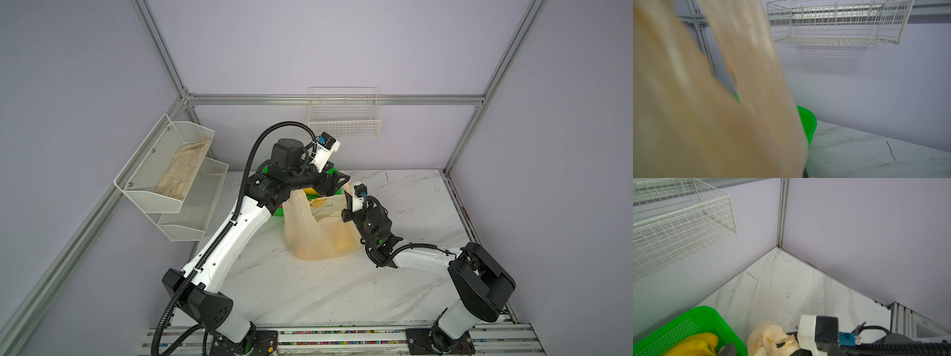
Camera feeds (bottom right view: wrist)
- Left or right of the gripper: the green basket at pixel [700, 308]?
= left
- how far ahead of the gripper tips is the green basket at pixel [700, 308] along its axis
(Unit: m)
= 0.267
